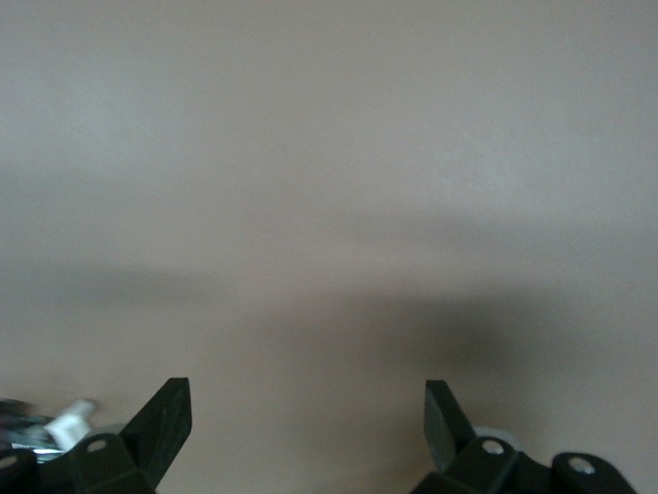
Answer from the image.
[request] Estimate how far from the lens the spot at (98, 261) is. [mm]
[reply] Approximately 360 mm.
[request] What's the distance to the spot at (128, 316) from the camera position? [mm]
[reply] Approximately 372 mm.
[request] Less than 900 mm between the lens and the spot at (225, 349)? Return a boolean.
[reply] True
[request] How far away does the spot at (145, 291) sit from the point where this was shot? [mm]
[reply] Approximately 370 mm.
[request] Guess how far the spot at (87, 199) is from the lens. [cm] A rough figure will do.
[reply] Approximately 35 cm.
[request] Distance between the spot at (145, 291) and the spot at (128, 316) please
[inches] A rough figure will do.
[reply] Approximately 1 in.
